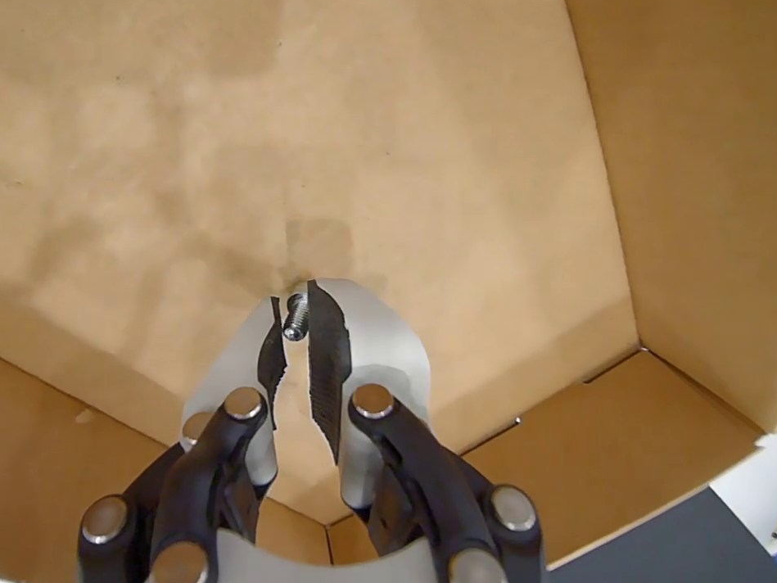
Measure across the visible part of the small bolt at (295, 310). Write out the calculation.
Real size ≈ 1.7 cm
Edges: (294, 341), (296, 292)
Size in the image = √((296 − 294)² + (341 − 292)²) = 49 px
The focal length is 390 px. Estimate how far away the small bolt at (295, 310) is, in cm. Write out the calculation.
Distance = focal length × real size ÷ size in the image = 390 × 1.7 ÷ 49 = 13.5 cm
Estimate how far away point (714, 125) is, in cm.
8.8
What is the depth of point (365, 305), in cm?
11.0
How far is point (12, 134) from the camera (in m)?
0.096
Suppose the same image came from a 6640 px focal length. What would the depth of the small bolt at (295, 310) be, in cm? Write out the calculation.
Distance = focal length × real size ÷ size in the image = 6640 × 1.7 ÷ 49 = 230.4 cm
